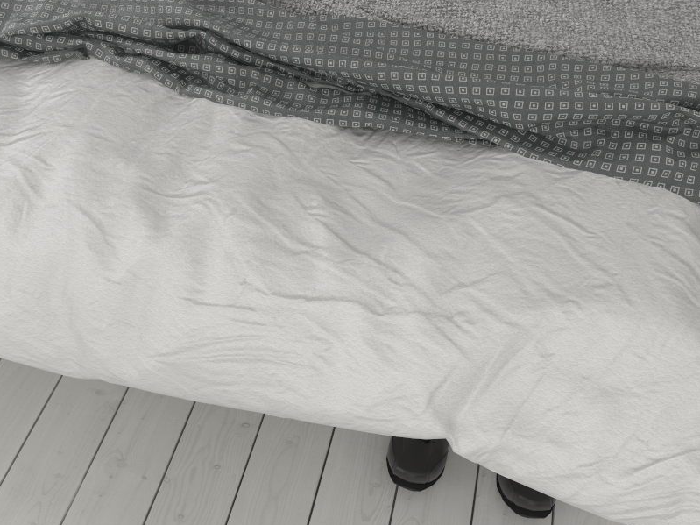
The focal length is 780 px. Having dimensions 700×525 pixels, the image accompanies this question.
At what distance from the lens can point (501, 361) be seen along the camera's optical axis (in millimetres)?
1103

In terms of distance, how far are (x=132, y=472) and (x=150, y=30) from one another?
81 cm

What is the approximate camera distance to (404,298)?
112 cm

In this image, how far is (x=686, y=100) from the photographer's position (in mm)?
1260

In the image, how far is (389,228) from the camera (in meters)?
1.19

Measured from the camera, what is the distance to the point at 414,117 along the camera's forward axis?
4.38 feet

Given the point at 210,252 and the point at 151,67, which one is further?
the point at 151,67

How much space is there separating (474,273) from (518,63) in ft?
1.51

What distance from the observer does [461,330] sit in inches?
43.1

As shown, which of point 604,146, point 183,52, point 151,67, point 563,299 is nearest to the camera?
point 563,299

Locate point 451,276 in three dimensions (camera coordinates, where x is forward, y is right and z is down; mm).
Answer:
(1140, 148, 21)

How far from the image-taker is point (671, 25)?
1.51 metres

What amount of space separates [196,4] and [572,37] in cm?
72

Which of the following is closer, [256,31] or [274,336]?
[274,336]

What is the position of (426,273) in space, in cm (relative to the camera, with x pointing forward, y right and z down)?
(113, 11, 2)

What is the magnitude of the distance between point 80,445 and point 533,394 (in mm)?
881

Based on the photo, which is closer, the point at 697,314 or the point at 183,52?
the point at 697,314

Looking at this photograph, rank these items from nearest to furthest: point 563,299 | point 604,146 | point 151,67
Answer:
1. point 563,299
2. point 604,146
3. point 151,67

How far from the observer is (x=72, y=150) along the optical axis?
1257mm

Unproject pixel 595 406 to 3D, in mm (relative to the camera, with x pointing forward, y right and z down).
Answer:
(1083, 340, 199)

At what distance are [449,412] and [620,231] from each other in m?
0.37

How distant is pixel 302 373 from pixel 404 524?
455mm

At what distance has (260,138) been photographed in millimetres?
1289
